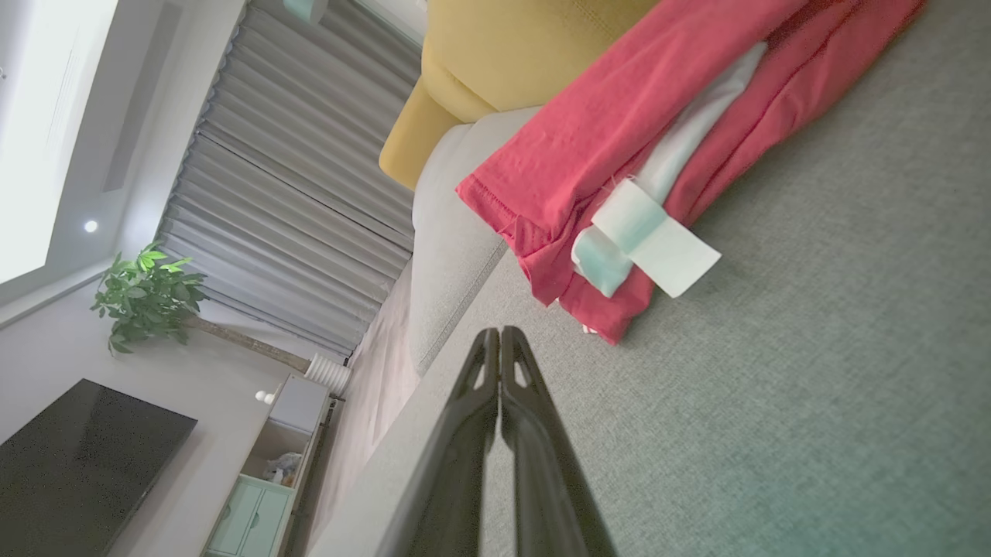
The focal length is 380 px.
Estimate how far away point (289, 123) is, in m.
3.13
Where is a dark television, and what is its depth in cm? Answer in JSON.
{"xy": [78, 457], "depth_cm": 192.7}
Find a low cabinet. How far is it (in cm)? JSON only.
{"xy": [251, 517], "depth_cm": 197.9}
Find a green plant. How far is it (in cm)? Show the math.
Pixel: (146, 298)
Opposite edges: (124, 353), (167, 256)
Size in pixels = √((167 − 124)² + (353 − 256)²) = 106 px
Real size ≈ 78.7 cm
Depth = focal length × real size ÷ size in pixels = 380 × 78.7 ÷ 106 = 282.1 cm
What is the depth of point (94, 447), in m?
2.02
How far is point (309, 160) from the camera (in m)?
3.27
